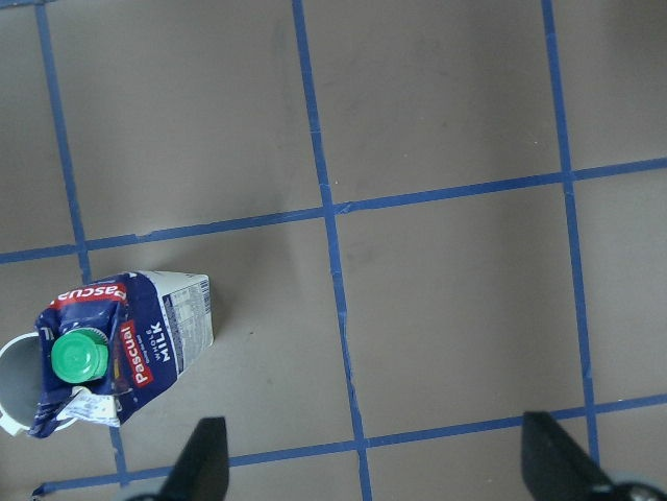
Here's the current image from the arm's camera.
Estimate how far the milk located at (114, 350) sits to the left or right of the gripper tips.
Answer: That's 5.8 in left.
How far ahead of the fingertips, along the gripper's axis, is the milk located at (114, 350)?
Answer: The milk located at (114, 350): 5.3 in.
